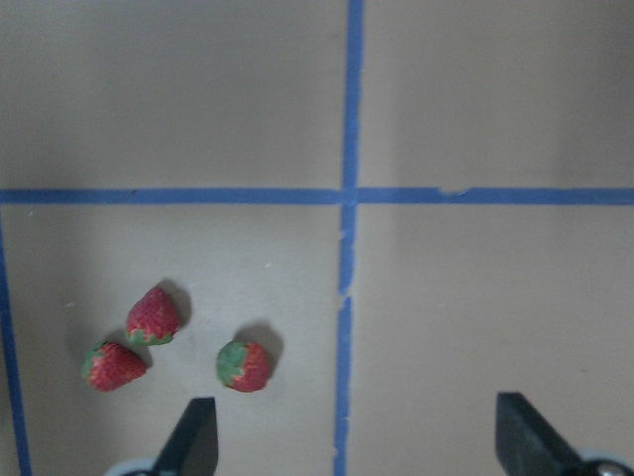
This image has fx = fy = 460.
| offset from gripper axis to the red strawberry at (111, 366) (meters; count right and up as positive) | [-0.144, -0.036] |
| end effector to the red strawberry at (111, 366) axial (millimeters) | 126 |
